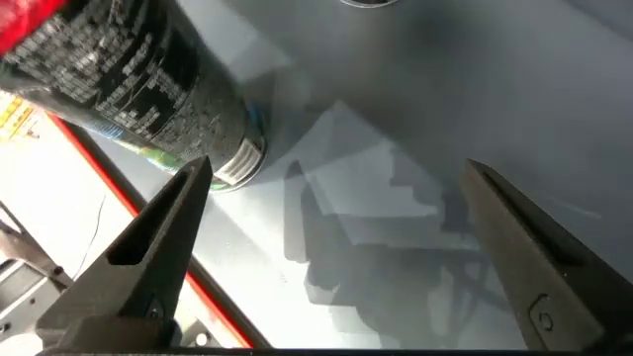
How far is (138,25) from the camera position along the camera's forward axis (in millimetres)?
96

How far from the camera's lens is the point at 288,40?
0.244 m

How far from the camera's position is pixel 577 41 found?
21.6cm

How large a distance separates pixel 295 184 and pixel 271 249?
0.045 meters

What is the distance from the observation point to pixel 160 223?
3.57 inches

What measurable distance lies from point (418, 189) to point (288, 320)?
0.382 feet

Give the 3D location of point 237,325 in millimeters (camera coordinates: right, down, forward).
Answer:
(-48, 93, 201)

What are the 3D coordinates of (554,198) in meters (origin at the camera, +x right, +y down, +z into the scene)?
(0.150, 0.013, 0.201)

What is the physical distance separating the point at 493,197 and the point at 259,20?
0.722ft

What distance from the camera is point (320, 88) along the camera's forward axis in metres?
0.232

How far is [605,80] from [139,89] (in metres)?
0.272

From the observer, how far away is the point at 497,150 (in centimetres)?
21.1

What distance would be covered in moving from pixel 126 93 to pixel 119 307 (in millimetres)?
70

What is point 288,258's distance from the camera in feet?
0.678

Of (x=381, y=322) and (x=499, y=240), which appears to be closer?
(x=499, y=240)

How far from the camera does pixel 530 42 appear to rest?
221 millimetres

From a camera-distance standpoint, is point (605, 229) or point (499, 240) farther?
point (605, 229)

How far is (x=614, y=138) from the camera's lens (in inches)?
8.05

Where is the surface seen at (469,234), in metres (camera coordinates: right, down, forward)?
(0.096, 0.036, 0.200)

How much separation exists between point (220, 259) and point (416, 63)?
19.2 centimetres
